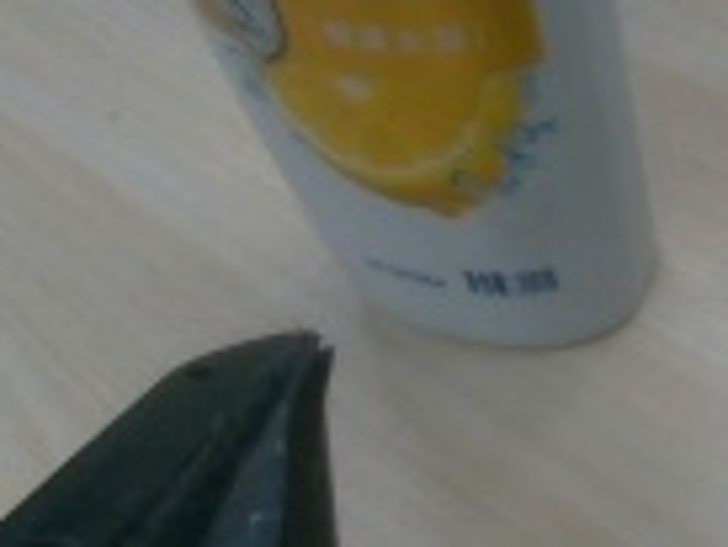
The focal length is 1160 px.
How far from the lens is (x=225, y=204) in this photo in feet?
0.74

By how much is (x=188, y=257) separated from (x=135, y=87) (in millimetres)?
53

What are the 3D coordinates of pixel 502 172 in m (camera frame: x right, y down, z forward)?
(0.018, -0.013, 0.153)

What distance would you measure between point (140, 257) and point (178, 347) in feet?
0.08

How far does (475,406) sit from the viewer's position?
0.588 feet

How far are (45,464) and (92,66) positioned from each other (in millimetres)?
100

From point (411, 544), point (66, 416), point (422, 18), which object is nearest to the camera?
point (422, 18)

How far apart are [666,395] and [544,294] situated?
2.4 centimetres

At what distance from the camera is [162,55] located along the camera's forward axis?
10.28 inches

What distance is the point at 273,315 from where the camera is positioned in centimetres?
20.4

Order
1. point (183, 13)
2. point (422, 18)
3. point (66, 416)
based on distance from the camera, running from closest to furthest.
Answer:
point (422, 18) < point (66, 416) < point (183, 13)

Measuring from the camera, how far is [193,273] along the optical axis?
0.708 ft

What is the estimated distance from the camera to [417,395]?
18.4 cm

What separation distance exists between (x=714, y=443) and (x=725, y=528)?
1.4cm

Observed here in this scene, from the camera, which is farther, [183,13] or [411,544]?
[183,13]

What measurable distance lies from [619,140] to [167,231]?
3.81 inches

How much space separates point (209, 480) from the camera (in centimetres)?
8.1

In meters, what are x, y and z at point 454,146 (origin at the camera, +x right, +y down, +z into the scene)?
(0.012, -0.016, 0.150)

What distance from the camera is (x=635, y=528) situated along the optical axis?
0.517 feet

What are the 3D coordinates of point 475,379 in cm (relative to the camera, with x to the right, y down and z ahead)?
(1.8, 1.7, 18.3)

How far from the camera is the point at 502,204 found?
0.515ft

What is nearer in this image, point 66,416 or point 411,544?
point 411,544
